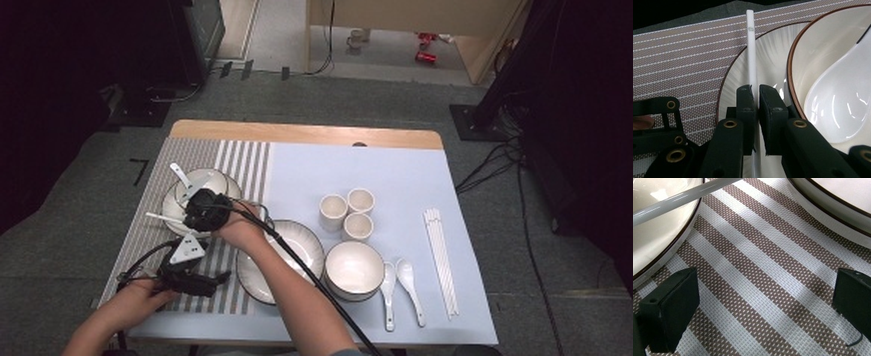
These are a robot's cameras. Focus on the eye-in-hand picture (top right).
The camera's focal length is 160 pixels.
<question>The brown-and-white striped woven placemat @ (658, 56) — depth? Measure in cm. Answer in a sentence.</question>
<answer>The image puts the brown-and-white striped woven placemat @ (658, 56) at a depth of 18.3 cm.</answer>
<question>The slim white chopstick @ (751, 56) — depth? Measure in cm. Answer in a sentence.</question>
<answer>The image puts the slim white chopstick @ (751, 56) at a depth of 11.9 cm.</answer>
<question>The glossy white ceramic soup spoon @ (841, 89) — depth? Measure in cm. Answer in a sentence.</question>
<answer>The image puts the glossy white ceramic soup spoon @ (841, 89) at a depth of 11.9 cm.</answer>
<question>The spot at (703, 36) — depth? Measure in cm. Answer in a sentence.</question>
<answer>The image puts the spot at (703, 36) at a depth of 19.7 cm.</answer>
<question>The spot at (788, 63) — depth? Measure in cm. Answer in a sentence.</question>
<answer>The image puts the spot at (788, 63) at a depth of 8.7 cm.</answer>
